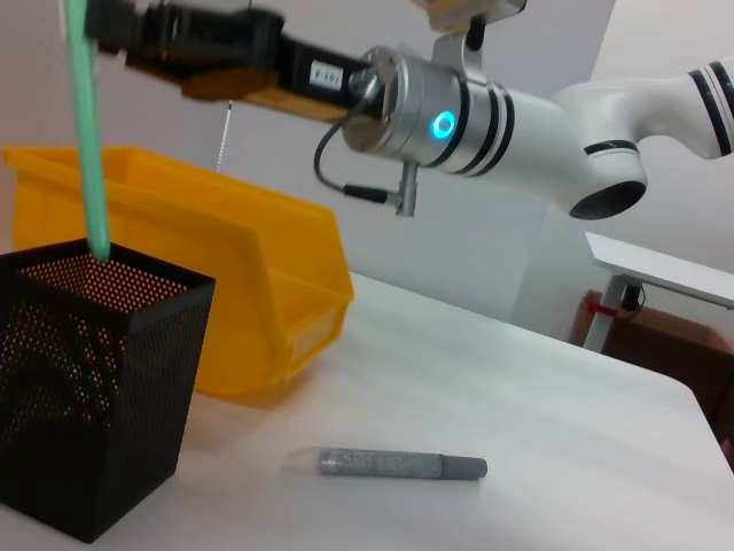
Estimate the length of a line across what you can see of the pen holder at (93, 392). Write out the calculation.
Real size ≈ 13.4 cm
Opposite edges: (54, 528), (113, 244)
Size in pixels = sqrt((113 - 54)^2 + (528 - 244)^2) = 290 px
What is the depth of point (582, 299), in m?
2.629
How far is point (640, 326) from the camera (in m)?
2.243
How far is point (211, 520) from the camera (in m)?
0.338
